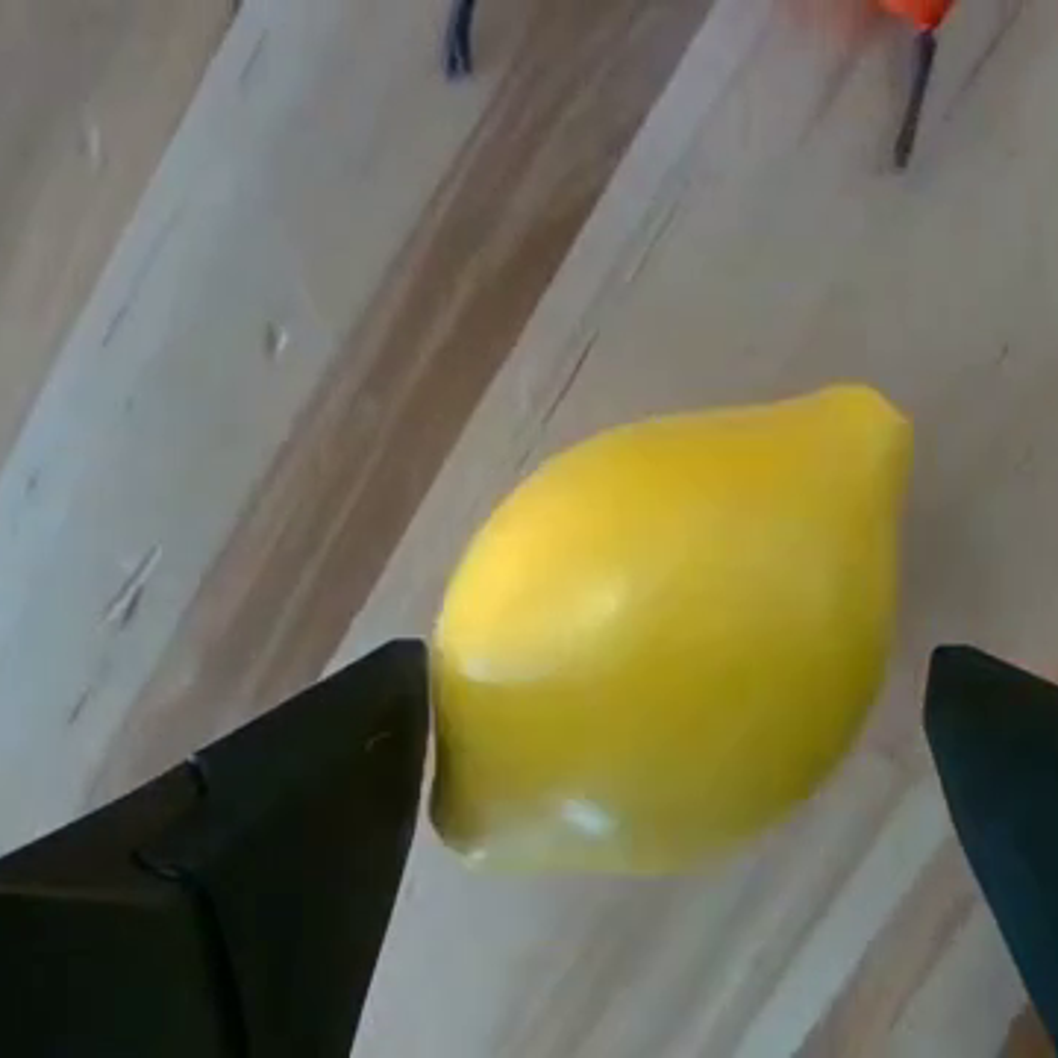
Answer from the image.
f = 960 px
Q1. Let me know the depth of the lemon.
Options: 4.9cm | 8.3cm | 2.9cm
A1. 8.3cm

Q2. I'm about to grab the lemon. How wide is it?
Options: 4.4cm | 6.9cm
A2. 4.4cm

